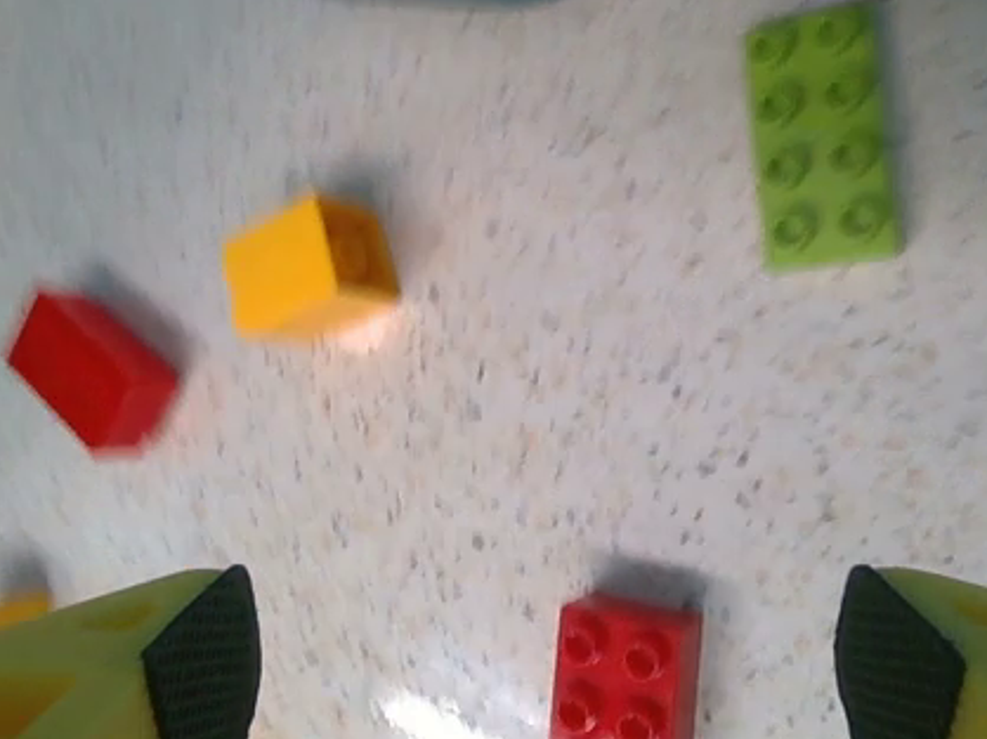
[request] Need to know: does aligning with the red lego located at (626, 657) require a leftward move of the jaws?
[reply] no
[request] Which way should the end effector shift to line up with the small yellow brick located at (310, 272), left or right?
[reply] left
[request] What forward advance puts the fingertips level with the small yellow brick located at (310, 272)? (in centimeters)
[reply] 16.9cm
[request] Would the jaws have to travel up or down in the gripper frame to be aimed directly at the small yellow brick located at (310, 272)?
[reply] down
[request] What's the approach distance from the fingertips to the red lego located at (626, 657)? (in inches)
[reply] 3.4in
